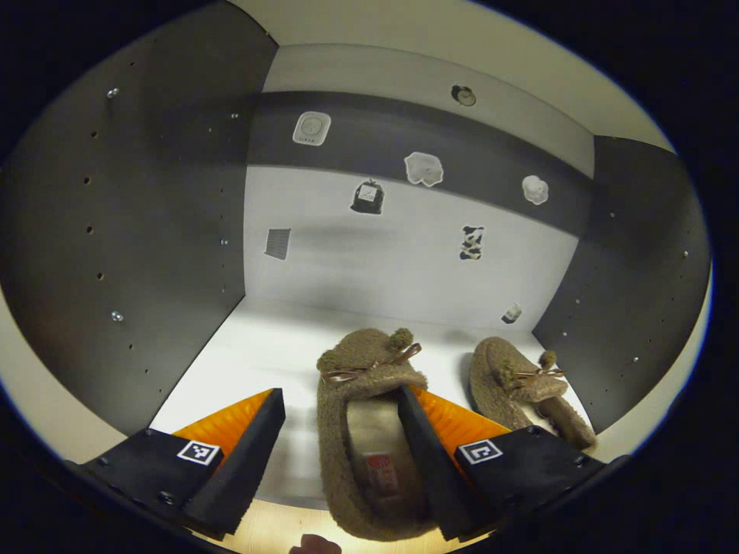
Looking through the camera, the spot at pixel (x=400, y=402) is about 146 mm away.
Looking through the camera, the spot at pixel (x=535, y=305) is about 369 mm away.
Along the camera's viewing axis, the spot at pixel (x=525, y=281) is 346 mm out.
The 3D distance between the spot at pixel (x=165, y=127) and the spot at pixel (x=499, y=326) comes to 528 mm.
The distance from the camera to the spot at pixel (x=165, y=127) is 98 mm.
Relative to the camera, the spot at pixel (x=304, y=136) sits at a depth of 240 mm.
